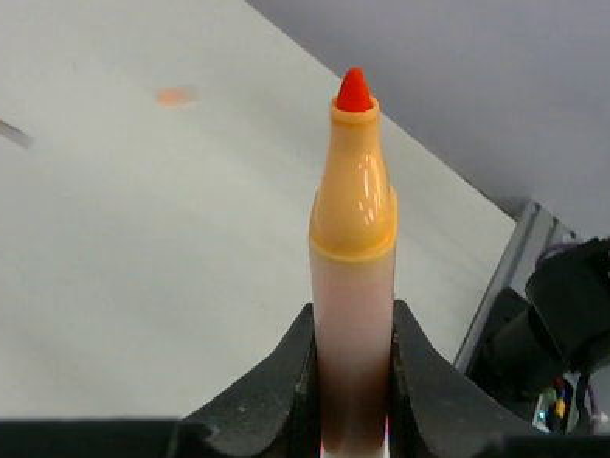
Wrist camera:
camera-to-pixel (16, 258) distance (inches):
16
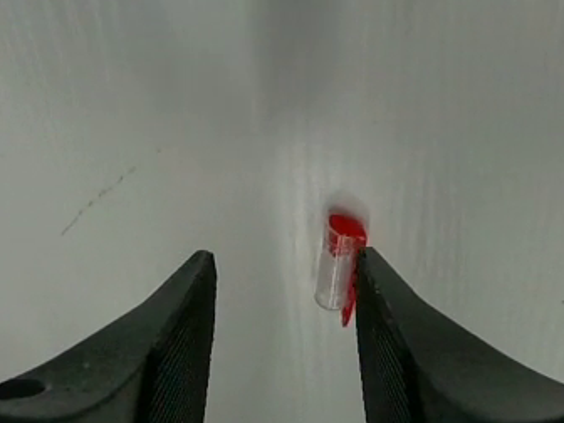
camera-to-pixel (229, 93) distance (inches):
7
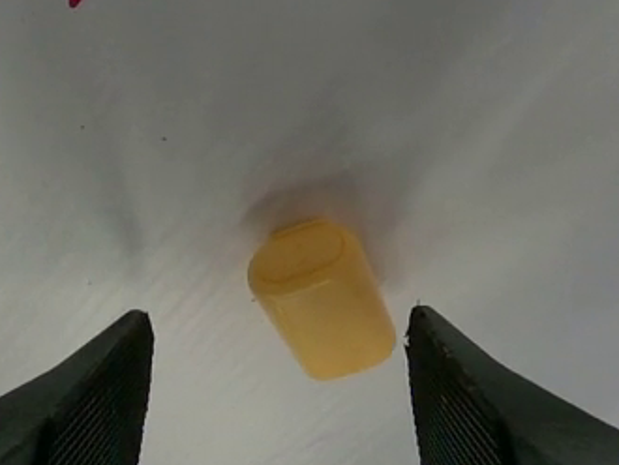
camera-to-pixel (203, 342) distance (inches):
7
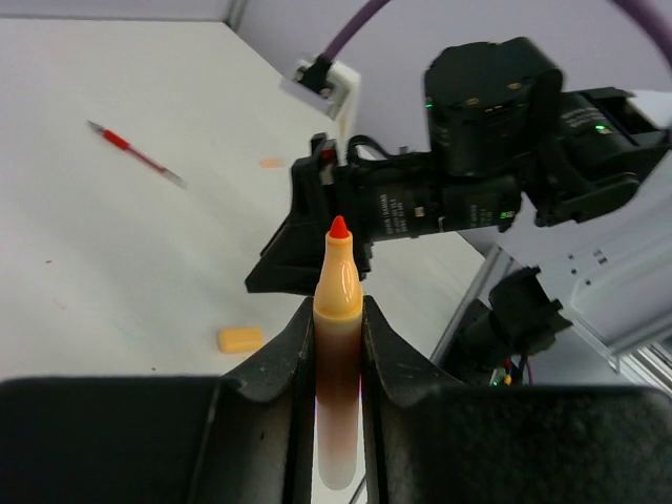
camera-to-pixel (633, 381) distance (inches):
29
